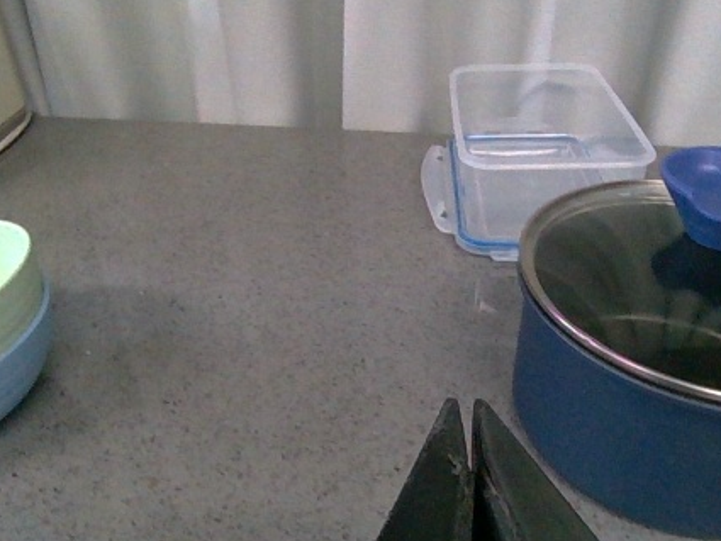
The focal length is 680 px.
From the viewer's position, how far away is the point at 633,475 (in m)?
0.26

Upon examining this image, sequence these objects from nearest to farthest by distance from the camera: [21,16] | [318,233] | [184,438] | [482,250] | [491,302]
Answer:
[184,438] < [491,302] < [482,250] < [318,233] < [21,16]

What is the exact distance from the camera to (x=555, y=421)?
285 millimetres

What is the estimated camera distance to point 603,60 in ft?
1.92

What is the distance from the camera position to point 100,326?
0.41 meters

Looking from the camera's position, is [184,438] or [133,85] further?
[133,85]

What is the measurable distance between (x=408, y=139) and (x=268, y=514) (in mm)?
422

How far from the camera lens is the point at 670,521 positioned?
0.27m

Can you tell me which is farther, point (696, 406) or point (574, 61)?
point (574, 61)

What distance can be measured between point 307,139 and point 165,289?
0.26 metres

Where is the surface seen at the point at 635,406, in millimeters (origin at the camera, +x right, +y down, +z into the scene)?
(101, 50, 242)

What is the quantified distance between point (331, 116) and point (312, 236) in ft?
0.72

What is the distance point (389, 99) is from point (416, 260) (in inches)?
9.26

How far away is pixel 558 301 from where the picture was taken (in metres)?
0.27

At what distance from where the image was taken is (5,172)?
23.75 inches

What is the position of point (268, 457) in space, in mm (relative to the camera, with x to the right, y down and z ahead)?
(-42, 87, 317)

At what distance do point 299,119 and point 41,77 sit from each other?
0.855 feet

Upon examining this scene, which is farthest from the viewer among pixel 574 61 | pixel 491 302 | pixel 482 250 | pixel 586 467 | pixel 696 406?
pixel 574 61

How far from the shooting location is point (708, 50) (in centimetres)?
56.0

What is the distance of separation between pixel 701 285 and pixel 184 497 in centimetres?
23.8

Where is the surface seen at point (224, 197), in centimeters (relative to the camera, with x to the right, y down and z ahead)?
(-10.9, -5.9, 55.0)

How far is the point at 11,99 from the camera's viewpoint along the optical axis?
2.102 feet

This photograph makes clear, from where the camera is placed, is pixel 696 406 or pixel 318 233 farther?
pixel 318 233
